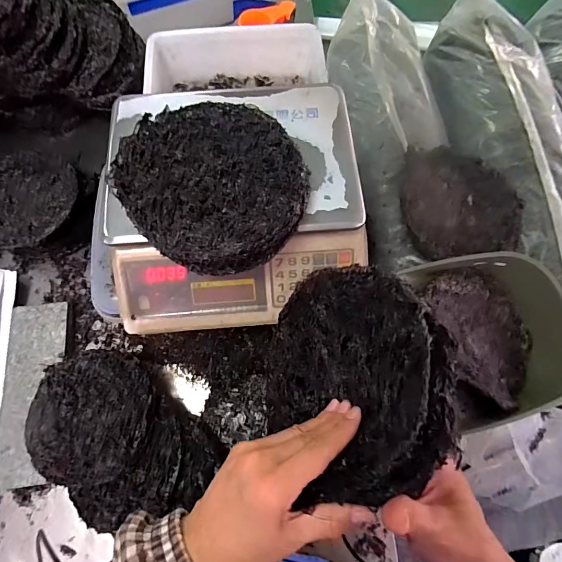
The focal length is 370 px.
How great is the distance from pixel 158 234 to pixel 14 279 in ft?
1.511

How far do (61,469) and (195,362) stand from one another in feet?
0.829

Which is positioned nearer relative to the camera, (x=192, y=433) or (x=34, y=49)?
(x=192, y=433)

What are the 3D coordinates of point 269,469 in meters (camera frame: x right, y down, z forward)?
(-0.008, 0.125, 0.248)

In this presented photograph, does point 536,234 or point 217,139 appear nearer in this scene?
point 217,139

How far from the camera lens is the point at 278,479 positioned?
0.783 ft

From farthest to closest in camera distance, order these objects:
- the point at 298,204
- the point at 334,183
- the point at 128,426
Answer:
the point at 128,426, the point at 334,183, the point at 298,204

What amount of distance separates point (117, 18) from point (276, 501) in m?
0.903

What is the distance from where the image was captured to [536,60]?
705 mm

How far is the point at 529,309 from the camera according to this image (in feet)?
1.793

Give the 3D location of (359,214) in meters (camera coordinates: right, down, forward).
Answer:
(0.096, -0.083, 0.465)

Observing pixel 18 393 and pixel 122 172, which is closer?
pixel 122 172

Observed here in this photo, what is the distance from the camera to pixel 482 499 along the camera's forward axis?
0.878 metres

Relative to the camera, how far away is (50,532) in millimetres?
575

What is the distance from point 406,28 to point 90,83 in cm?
62.6

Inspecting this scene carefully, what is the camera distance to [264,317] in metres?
0.504

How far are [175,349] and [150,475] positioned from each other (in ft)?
0.662

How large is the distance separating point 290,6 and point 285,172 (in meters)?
0.721

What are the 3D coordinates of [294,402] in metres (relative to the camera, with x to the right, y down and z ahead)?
(0.012, 0.115, 0.354)

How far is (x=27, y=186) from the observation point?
2.255 ft

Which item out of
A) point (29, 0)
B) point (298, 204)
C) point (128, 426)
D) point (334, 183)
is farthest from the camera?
point (29, 0)

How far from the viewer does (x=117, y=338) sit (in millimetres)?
676

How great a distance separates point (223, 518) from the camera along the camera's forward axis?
9.62 inches
